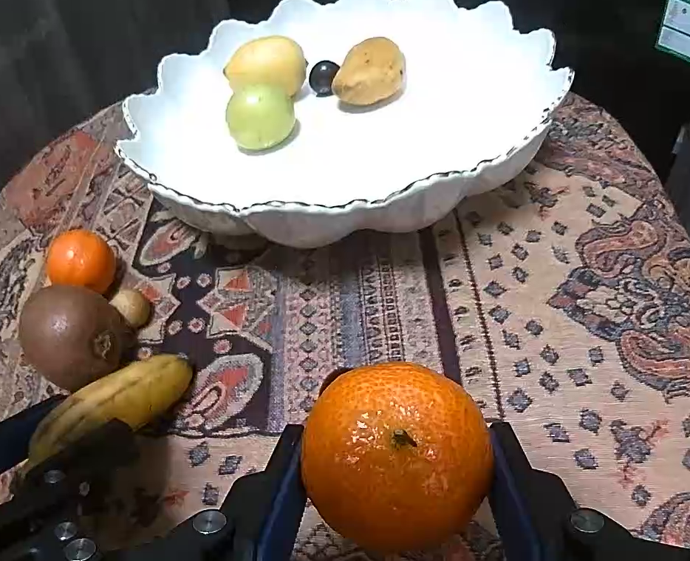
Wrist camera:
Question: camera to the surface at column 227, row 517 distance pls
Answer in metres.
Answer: 0.077 m

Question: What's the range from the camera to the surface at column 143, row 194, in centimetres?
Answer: 31.7 cm

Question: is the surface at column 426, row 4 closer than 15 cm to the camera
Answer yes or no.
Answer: No

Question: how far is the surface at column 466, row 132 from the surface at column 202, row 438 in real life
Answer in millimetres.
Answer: 241 mm

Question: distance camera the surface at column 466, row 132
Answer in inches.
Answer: 11.2 in

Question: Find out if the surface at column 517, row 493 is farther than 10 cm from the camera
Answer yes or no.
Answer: No

